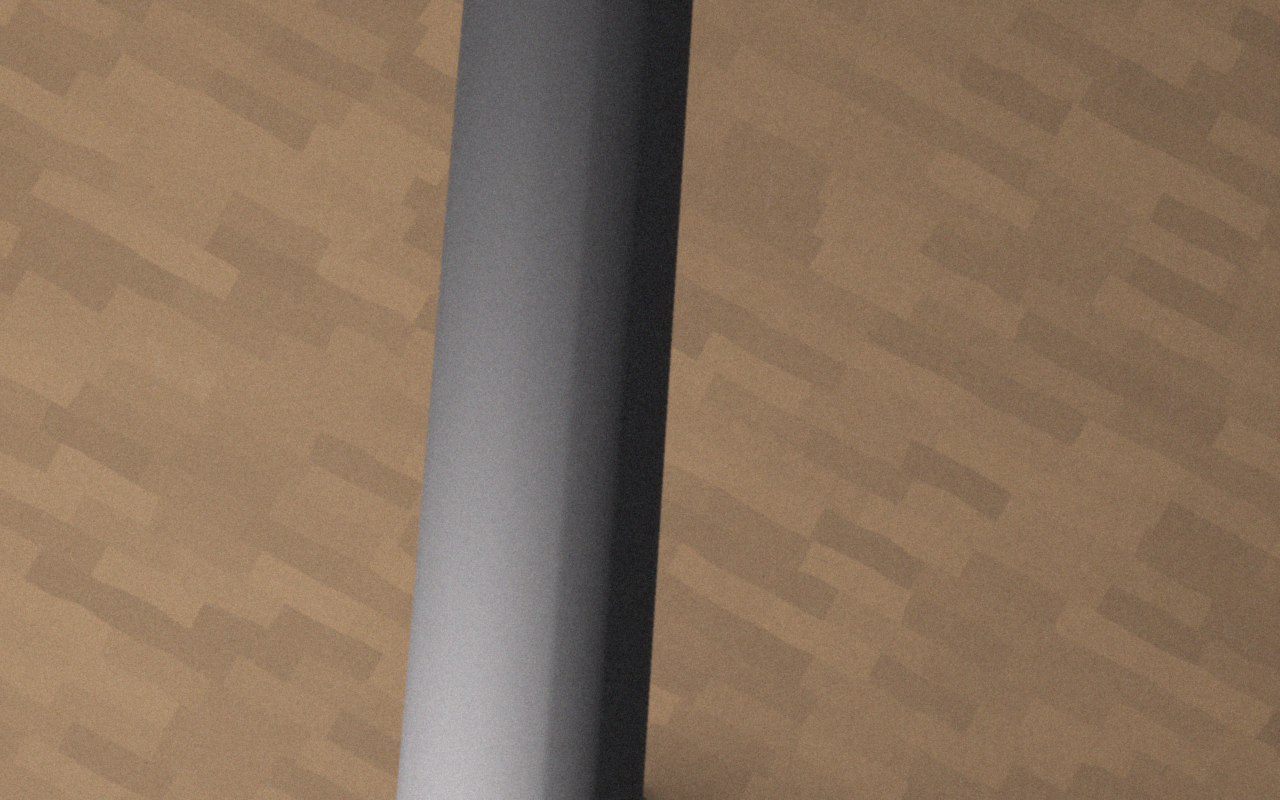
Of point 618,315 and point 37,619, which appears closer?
point 618,315

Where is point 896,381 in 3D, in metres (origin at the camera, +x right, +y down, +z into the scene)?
(0.103, -0.007, 1.326)

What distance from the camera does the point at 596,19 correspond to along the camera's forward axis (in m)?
0.787

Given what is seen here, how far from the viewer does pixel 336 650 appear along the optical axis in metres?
1.321

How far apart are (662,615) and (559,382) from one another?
1.864 ft

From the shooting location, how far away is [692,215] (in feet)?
4.361

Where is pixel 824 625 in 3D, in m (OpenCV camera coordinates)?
(0.074, 0.090, 1.322)

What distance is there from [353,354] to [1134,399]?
314mm

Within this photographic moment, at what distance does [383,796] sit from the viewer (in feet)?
4.325

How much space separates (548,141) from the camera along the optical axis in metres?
0.778

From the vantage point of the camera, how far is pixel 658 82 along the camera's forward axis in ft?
2.603

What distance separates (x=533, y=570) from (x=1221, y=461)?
630 mm

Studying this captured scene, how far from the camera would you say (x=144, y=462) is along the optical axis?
1324mm

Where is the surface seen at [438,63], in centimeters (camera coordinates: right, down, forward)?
(-8.1, -13.6, 133.2)

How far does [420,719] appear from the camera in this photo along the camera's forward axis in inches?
29.60

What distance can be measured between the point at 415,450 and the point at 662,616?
119 mm

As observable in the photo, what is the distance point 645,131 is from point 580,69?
0.070 feet

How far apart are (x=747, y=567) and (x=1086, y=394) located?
0.153 metres

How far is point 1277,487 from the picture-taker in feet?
4.344
